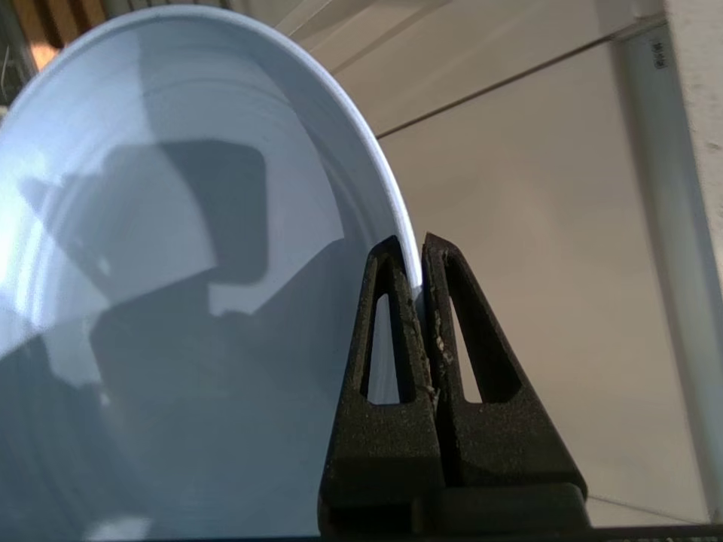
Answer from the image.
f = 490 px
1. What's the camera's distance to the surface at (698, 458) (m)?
0.309
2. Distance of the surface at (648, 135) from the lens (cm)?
27.3
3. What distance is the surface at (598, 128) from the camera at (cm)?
29.0
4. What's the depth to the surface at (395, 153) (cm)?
40.7
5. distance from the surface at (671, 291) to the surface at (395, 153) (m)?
0.228
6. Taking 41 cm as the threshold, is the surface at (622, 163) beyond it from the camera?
no
